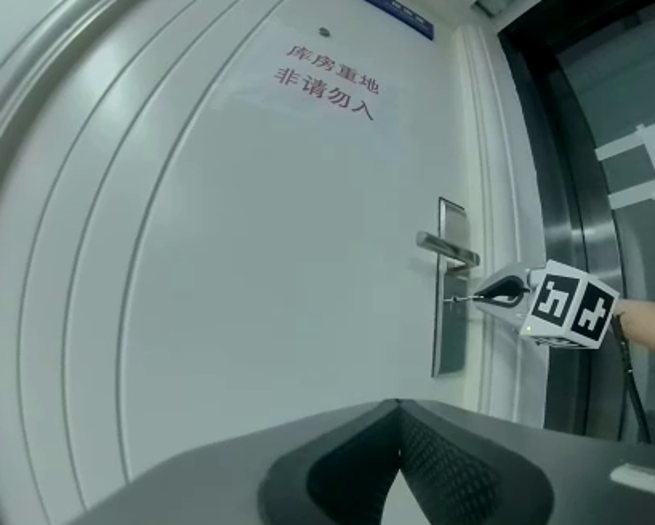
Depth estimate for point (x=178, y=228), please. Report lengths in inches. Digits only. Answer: 11.3
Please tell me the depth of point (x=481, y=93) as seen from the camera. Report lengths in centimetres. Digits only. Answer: 51.0
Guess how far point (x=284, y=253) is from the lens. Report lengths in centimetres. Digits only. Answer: 31.7
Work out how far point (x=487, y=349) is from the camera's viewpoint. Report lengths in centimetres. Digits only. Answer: 35.0
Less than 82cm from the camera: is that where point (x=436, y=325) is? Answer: yes
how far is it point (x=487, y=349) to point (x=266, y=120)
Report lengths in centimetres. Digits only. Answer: 52.5
